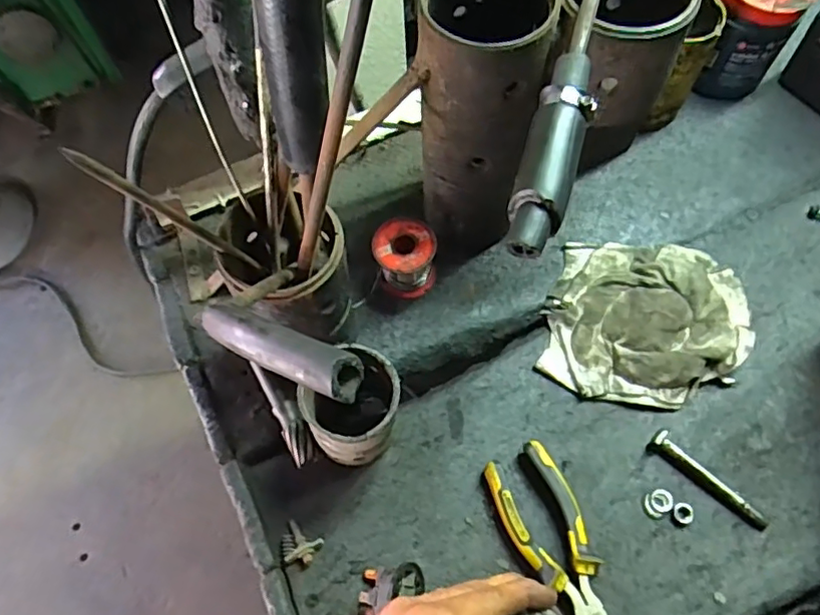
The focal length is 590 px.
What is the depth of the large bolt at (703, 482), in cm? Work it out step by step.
Edge pixels: (651, 438), (767, 523)
Real size ≈ 11.4 cm
Size in pixels = √((767 − 651)² + (523 − 438)²) = 144 px
Depth = focal length × real size ÷ size in pixels = 590 × 11.4 ÷ 144 = 46.7 cm
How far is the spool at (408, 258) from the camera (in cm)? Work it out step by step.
Edge pixels: (404, 218), (404, 299)
Real size ≈ 7.2 cm
Size in pixels = 299 − 218 = 81 px
Depth = focal length × real size ÷ size in pixels = 590 × 7.2 ÷ 81 = 52.4 cm
